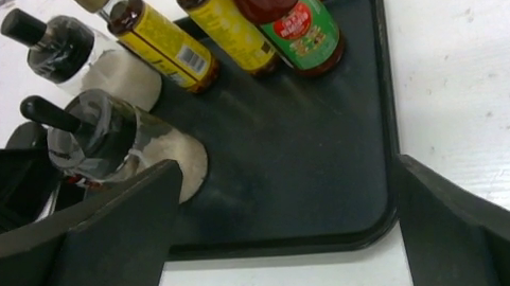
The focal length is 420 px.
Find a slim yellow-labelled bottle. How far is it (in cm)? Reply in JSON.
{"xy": [141, 29], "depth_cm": 33.0}
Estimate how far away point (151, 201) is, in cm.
11.9
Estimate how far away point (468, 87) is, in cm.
29.4
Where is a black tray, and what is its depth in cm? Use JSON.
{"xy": [303, 150], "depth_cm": 33.1}
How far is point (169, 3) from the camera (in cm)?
49.3
